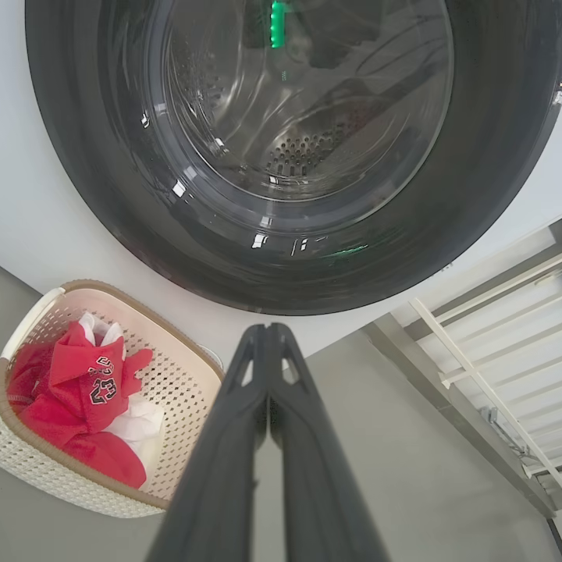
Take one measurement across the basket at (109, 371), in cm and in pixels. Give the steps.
Physical size ≈ 23.3 cm
Edge pixels: (55, 495), (139, 304)
Size in the image = √((139 − 55)² + (495 − 304)²) = 209 px
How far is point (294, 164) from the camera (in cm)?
45.1
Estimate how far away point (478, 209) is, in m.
0.381
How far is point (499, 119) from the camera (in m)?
0.342
